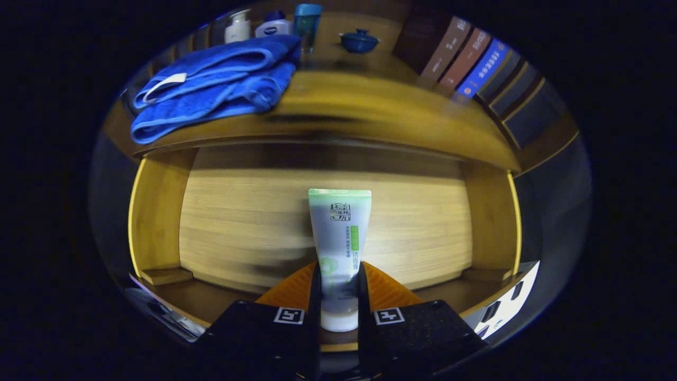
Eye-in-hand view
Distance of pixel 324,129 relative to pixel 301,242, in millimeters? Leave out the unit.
154

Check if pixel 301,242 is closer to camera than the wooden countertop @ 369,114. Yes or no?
No

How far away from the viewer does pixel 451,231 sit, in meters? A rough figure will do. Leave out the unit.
0.23

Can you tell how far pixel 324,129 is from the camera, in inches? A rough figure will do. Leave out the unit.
5

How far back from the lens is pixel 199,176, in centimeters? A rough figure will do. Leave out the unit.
21

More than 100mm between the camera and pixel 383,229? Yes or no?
Yes

